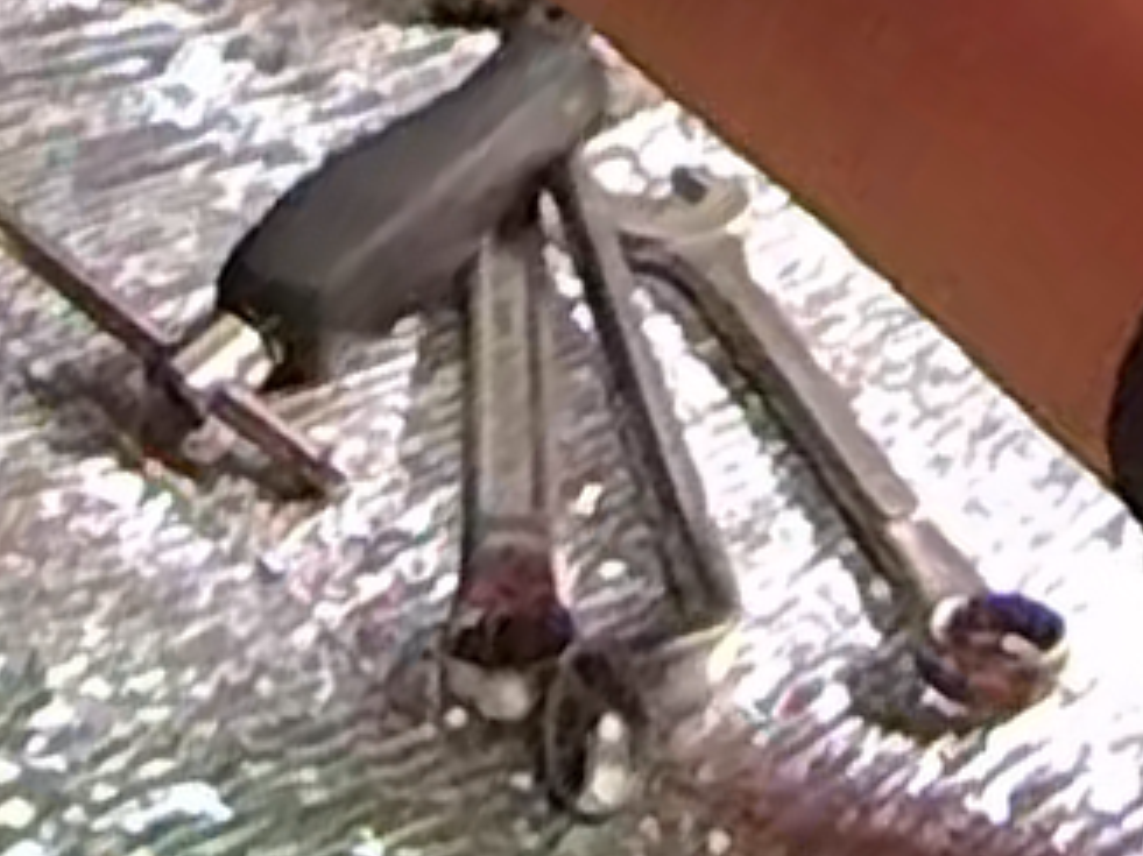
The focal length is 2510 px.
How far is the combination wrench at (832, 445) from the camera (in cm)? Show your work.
Edge pixels: (651, 198), (1033, 706)
Physical size across the line of sight ≈ 10.3 cm
Apparent size = √((1033 - 651)² + (706 - 198)²) = 636 px
Depth = focal length × physical size / apparent size = 2510 × 10.3 / 636 = 40.6 cm
